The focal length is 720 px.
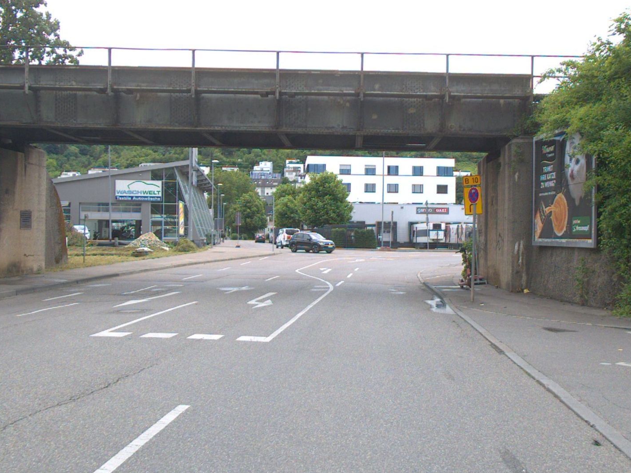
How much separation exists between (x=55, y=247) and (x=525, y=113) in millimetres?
19158

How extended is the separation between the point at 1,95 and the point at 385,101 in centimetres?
1162

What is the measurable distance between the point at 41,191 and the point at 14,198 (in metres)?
2.17

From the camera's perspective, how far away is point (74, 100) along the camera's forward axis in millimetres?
21793

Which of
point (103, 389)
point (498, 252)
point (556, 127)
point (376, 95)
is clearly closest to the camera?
point (103, 389)

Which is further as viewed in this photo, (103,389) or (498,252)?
(498,252)

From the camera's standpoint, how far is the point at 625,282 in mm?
15064

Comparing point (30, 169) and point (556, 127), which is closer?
point (556, 127)

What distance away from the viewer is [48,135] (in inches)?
1022

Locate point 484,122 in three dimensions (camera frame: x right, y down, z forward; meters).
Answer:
(5.02, -3.24, 21.12)

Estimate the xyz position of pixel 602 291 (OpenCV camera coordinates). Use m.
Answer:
(6.38, 1.17, 15.70)

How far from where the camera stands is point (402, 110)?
21254mm

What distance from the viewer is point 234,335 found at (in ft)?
37.3

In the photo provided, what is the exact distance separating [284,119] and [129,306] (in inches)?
301

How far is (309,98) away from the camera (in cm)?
2143

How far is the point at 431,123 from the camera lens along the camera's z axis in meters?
21.2

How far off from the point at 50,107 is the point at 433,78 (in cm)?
1154

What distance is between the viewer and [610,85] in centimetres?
1654

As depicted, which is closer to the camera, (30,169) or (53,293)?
(53,293)

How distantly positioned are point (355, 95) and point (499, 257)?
6.61m

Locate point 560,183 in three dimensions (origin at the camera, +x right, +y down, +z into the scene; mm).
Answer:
(6092, -1245, 17615)

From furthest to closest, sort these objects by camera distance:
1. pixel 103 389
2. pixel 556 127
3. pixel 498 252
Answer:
pixel 498 252 > pixel 556 127 > pixel 103 389

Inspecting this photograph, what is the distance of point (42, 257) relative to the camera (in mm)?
26648
